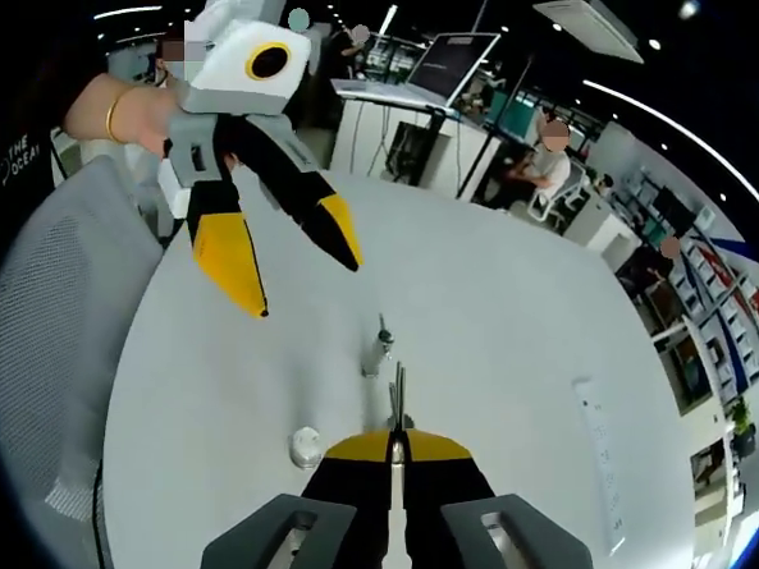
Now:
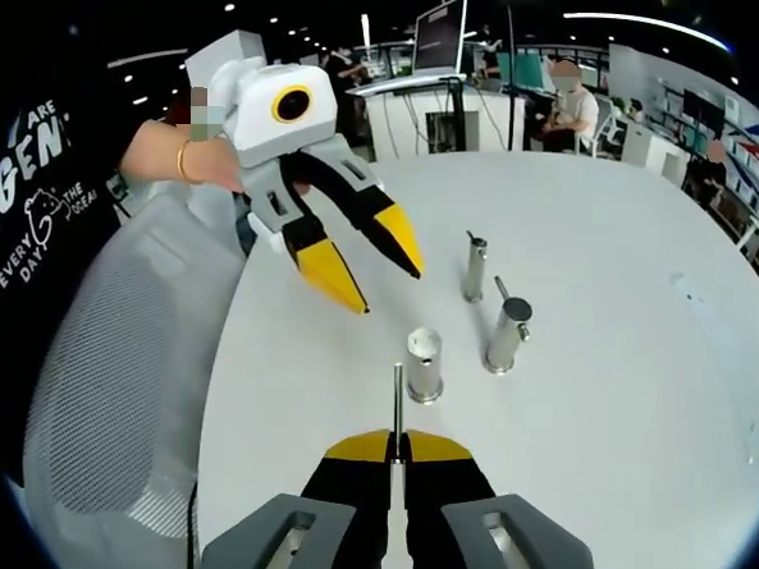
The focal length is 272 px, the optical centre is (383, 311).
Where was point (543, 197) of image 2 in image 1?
[475, 264]
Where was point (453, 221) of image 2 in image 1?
[376, 270]
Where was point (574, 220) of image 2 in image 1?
[496, 297]
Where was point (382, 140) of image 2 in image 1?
[347, 132]
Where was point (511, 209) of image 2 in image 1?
[438, 270]
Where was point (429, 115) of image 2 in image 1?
[402, 124]
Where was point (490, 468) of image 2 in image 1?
hidden
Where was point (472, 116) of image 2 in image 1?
[444, 141]
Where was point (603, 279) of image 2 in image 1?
[502, 368]
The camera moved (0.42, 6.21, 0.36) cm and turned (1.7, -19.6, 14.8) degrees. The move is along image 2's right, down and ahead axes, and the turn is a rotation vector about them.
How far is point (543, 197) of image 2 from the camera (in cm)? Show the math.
Same point in image 1: (475, 264)
Lens distortion: too large to triangulate
Depth ≈ 35.1 cm
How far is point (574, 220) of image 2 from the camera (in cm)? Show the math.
Same point in image 1: (496, 297)
Lens distortion: too large to triangulate
Depth ≈ 30.4 cm
